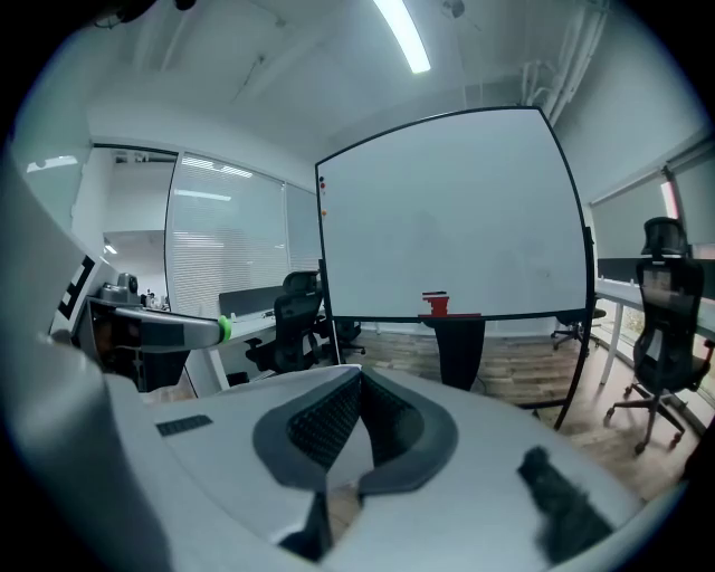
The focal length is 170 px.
i need the depth for the green ball seen at (225, 327)
Roughly is fine. Say it as you would aloud.
One hundred forty millimetres.
Which is at a greater distance from the camera, the whiteboard seen at (453, 213) or the spot at pixel (289, 231)?
The spot at pixel (289, 231).
How far is the whiteboard seen at (453, 213) from the green ball seen at (225, 327)? Roughly is fine. Say it as you would aloud.
Seven hundred thirty-five millimetres.
Which of the spot at pixel (321, 196) and the spot at pixel (306, 165) is at the front, depth-wise?
The spot at pixel (321, 196).
Give me the direct distance from the spot at pixel (299, 311) to the spot at pixel (359, 306). Roughly is fine. Say it as you would aloud.
Five hundred ninety-eight millimetres.
